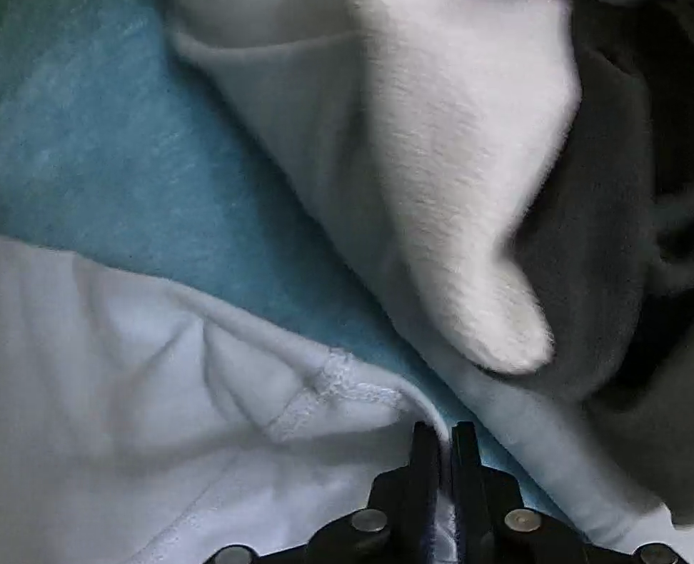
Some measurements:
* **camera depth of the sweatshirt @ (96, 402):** 4 in
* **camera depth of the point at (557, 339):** 4 in
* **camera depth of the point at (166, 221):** 5 in
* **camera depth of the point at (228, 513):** 5 in
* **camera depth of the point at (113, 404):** 4 in
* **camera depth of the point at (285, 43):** 4 in
